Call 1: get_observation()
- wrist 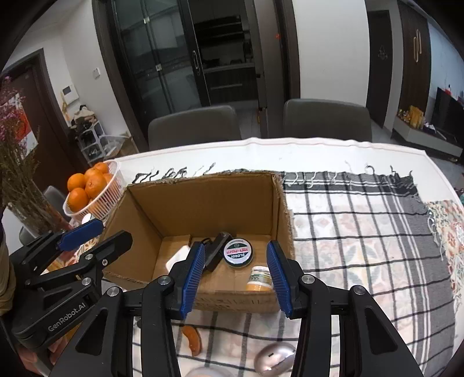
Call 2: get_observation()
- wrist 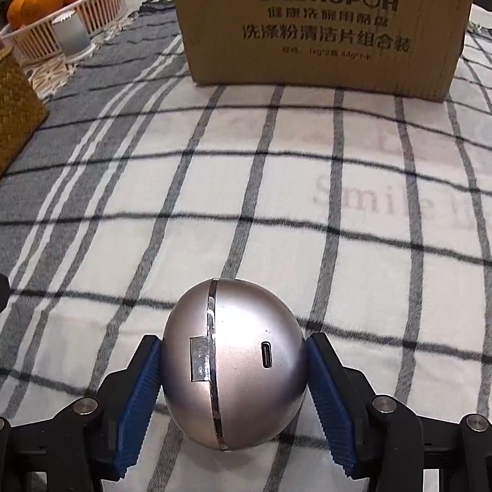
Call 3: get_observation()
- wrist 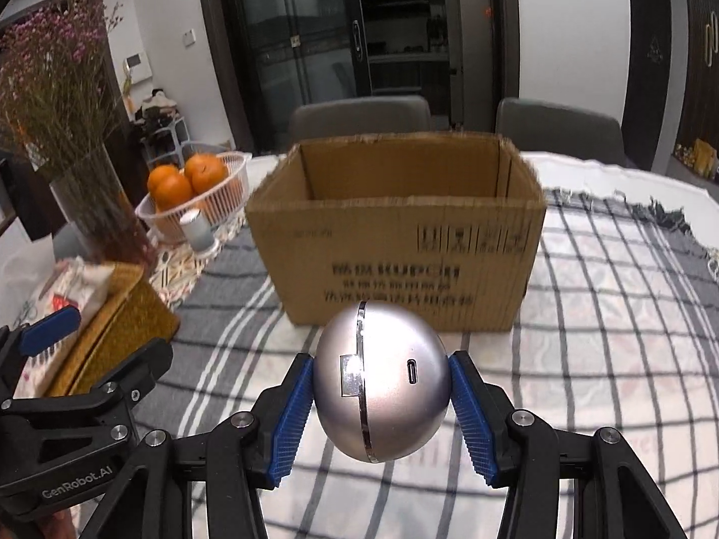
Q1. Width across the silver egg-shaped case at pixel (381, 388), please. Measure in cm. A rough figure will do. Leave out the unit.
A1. 5

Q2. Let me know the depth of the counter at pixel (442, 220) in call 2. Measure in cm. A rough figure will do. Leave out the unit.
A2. 18

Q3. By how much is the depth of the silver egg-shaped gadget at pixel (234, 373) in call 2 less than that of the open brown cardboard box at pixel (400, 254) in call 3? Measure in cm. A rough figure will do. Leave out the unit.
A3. 13

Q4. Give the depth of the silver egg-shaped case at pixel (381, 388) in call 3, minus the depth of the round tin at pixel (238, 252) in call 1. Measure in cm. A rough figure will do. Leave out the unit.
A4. -18

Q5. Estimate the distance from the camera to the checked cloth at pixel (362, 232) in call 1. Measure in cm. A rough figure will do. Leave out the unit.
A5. 29

